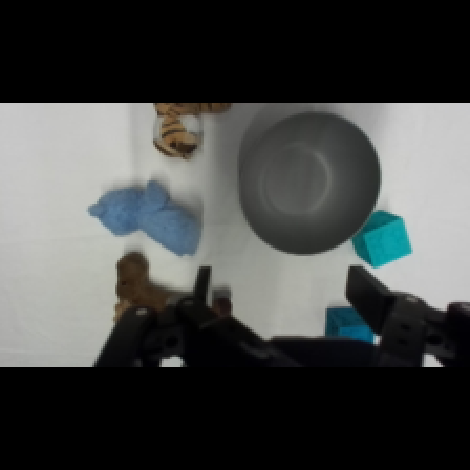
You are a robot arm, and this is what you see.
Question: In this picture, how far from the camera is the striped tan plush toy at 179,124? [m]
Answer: Depth: 0.30 metres.

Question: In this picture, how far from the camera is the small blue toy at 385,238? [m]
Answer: Depth: 0.35 metres.

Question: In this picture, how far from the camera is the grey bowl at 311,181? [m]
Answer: Depth: 0.37 metres.

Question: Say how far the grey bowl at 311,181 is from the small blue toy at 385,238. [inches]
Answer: The distance is about 5 inches.

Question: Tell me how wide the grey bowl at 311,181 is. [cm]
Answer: Looks like 17 centimetres.

